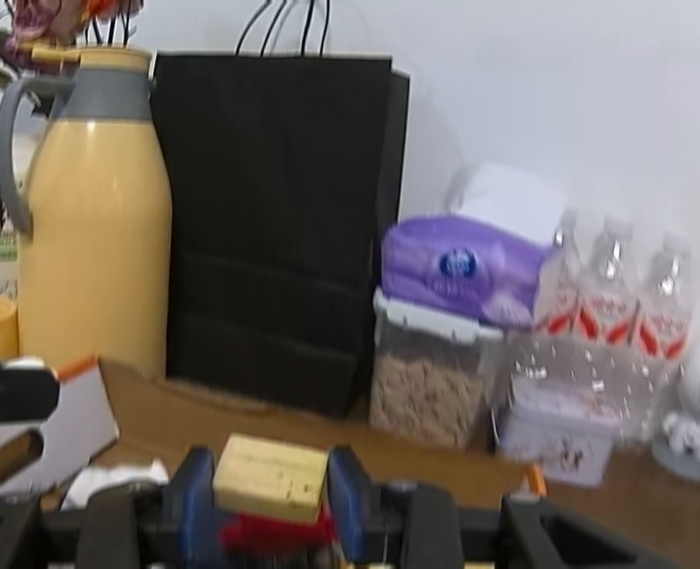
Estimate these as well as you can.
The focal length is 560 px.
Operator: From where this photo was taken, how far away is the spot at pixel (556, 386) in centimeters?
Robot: 50.4
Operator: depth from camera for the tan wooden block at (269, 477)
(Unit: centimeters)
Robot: 13.6
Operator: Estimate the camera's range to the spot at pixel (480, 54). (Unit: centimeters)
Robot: 53.4
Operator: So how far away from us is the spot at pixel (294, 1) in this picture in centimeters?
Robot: 56.8
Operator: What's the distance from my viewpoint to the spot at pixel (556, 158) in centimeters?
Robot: 53.4
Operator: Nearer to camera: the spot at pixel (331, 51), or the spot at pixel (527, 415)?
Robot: spot at pixel (527, 415)
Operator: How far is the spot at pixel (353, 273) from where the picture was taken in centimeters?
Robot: 49.3
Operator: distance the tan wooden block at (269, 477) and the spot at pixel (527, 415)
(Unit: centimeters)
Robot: 36.7
